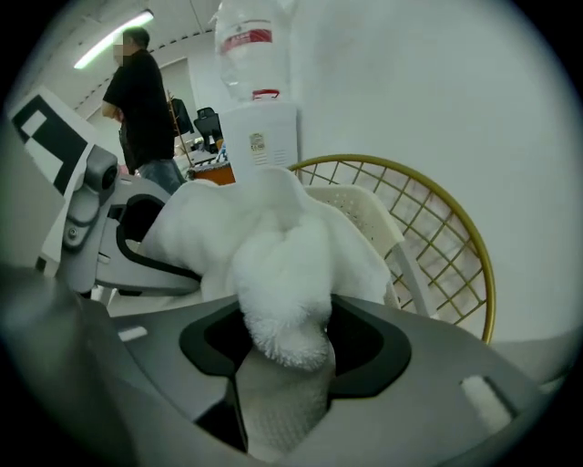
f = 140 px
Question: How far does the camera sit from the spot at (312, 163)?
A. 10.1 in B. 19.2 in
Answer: A

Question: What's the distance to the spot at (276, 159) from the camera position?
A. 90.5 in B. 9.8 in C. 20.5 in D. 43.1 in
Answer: C

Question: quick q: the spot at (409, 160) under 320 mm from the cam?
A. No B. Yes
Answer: B

